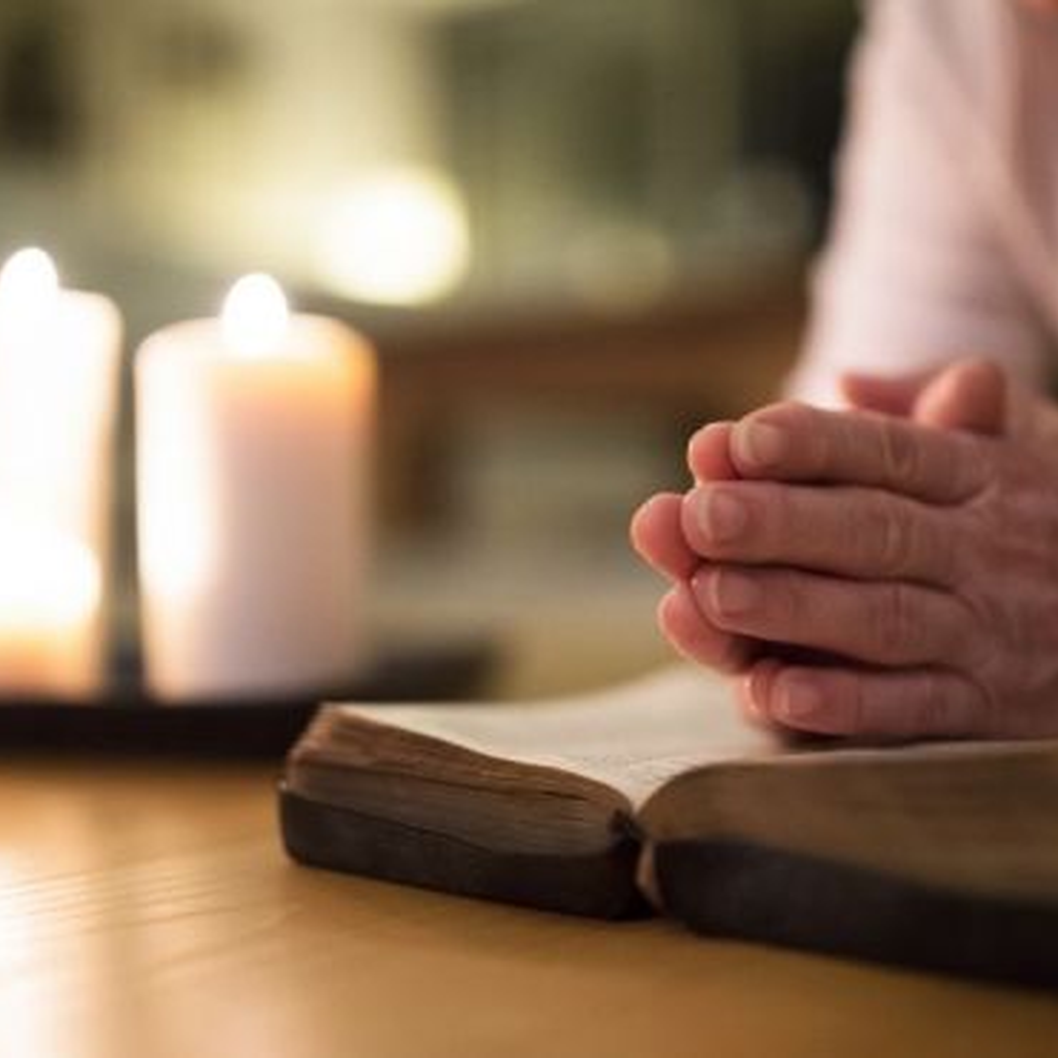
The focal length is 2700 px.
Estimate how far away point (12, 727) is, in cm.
85.1
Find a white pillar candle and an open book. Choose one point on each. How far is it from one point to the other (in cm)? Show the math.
White pillar candle: at (253, 498), depth ~ 87.9 cm
Open book: at (864, 833), depth ~ 54.9 cm
Gap in the image plane ~ 18.6 cm
Depth gap = 87.9 - 54.9 = 33.0 cm
Straight-line distance = sqrt(gap in the image plane**2 + depth gap**2) = sqrt(18.6**2 + 33.0**2) = 37.9 cm
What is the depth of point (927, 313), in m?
1.14
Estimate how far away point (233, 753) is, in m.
0.84
